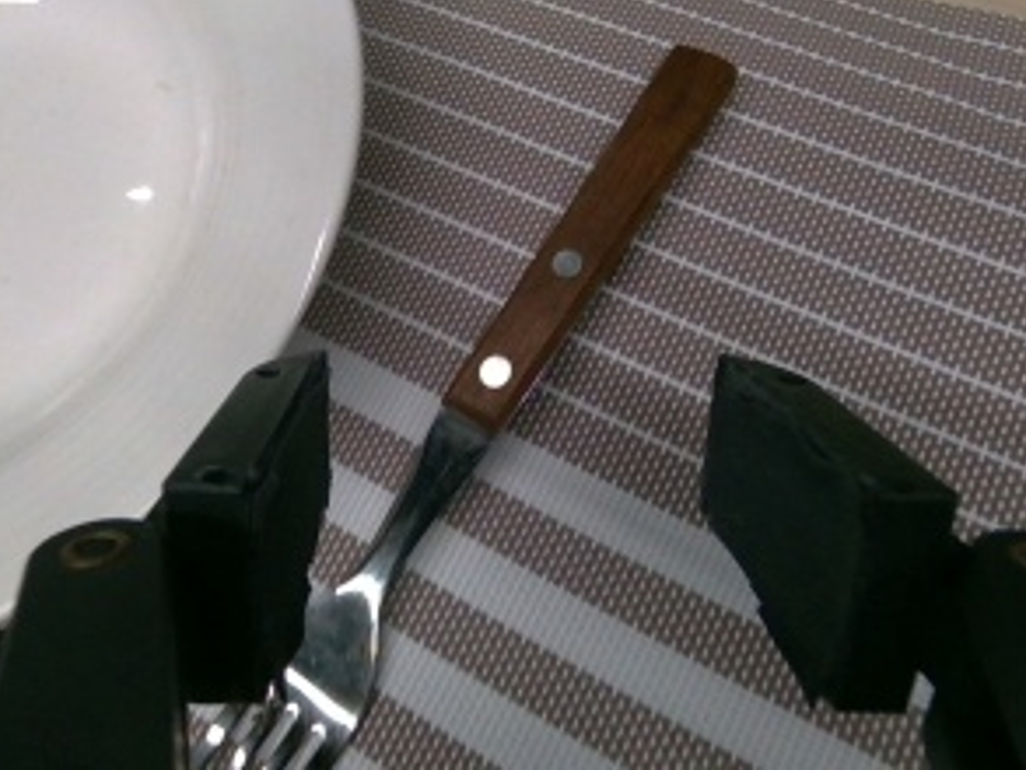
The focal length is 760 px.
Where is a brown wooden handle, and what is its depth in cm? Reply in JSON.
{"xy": [677, 103], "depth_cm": 16.9}
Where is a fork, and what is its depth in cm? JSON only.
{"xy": [292, 729], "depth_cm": 15.0}
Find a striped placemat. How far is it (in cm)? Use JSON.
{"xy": [894, 243], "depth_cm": 16.3}
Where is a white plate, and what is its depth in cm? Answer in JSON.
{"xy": [33, 113], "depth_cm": 20.0}
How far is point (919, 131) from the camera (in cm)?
17.1
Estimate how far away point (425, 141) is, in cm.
18.6
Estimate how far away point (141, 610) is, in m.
0.060
